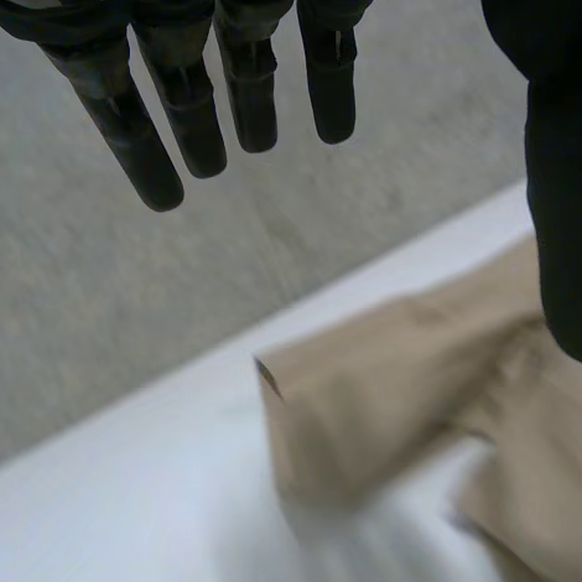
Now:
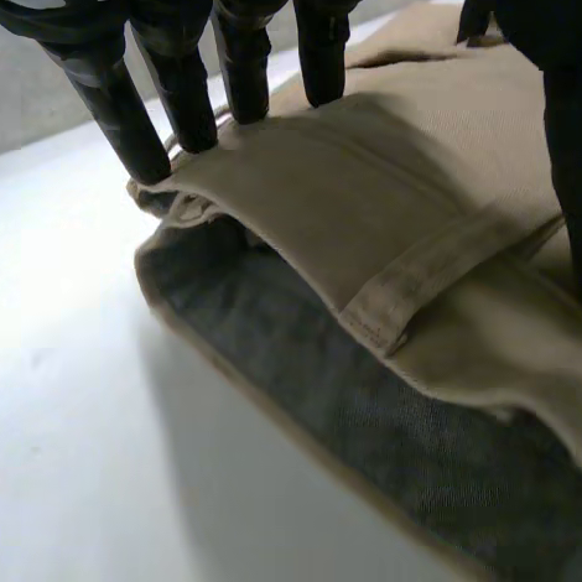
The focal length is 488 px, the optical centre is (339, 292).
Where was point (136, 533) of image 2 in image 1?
out of view
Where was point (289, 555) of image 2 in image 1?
out of view
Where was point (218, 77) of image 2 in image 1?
[338, 282]
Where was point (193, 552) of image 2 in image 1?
out of view
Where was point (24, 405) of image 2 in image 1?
out of view
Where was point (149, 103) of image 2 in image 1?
[281, 315]
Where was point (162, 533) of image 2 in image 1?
out of view
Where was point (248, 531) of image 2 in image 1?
out of view
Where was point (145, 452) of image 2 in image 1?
out of view
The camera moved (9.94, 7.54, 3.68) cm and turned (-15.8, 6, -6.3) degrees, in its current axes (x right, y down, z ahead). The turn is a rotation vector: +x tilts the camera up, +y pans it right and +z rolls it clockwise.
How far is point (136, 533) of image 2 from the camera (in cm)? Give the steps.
Match in image 1: out of view, so can't triangulate
Depth by eye ≈ 23.9 cm
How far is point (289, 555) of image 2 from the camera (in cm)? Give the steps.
Match in image 1: out of view, so can't triangulate
Depth by eye ≈ 22.6 cm
